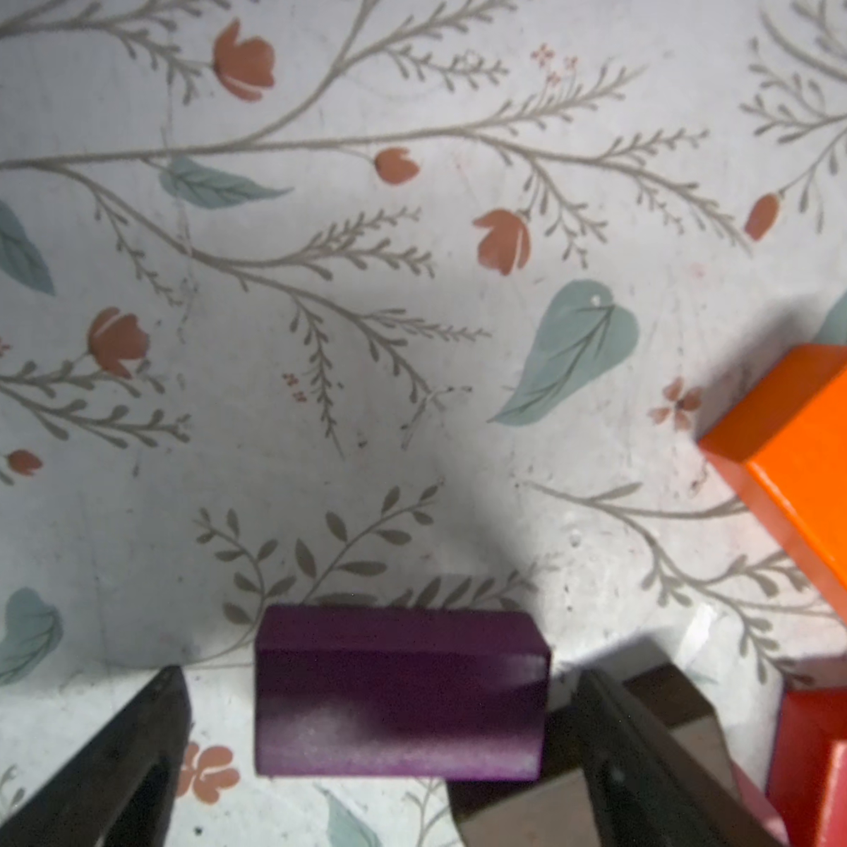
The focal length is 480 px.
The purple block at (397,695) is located 0.1 in from the end effector's fingertips.
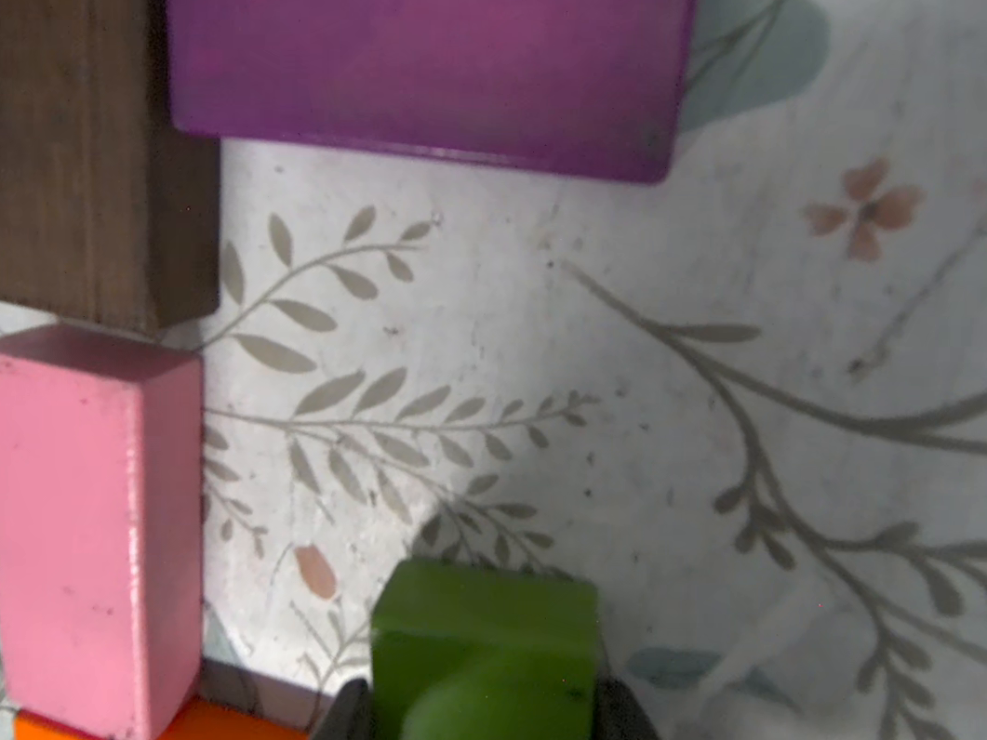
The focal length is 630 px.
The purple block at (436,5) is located 3.6 in from the end effector's fingertips.
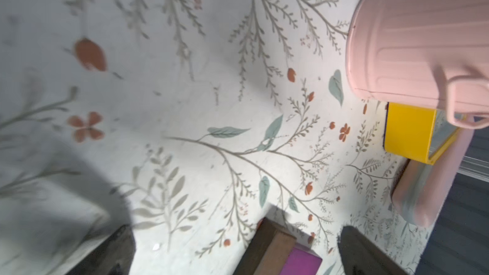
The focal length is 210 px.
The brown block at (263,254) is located 2.5 in from the end effector's fingertips.
